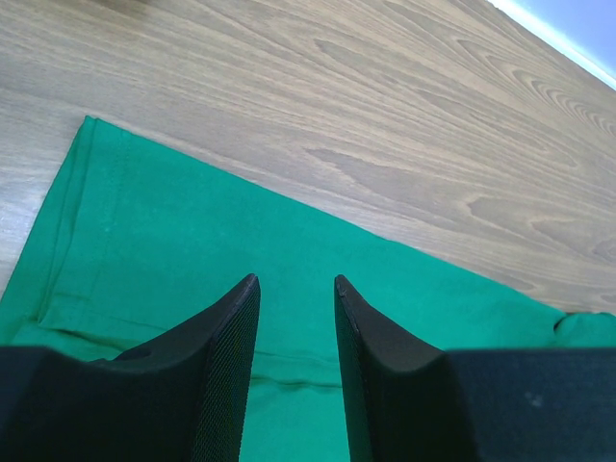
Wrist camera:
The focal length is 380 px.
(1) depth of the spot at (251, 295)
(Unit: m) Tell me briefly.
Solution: Measured from the camera, the spot at (251, 295) is 0.12m away.
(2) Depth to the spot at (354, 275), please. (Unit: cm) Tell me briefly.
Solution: From the viewpoint of this photo, the spot at (354, 275) is 32cm away.
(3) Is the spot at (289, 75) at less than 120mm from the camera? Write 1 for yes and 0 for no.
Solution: 0
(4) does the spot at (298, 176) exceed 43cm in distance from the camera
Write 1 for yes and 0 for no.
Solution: 0
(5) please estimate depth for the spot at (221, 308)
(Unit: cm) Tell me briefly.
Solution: The range from the camera to the spot at (221, 308) is 11cm.
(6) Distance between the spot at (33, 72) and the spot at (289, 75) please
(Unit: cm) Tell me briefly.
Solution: Measured in 3D, the distance from the spot at (33, 72) to the spot at (289, 75) is 17cm.
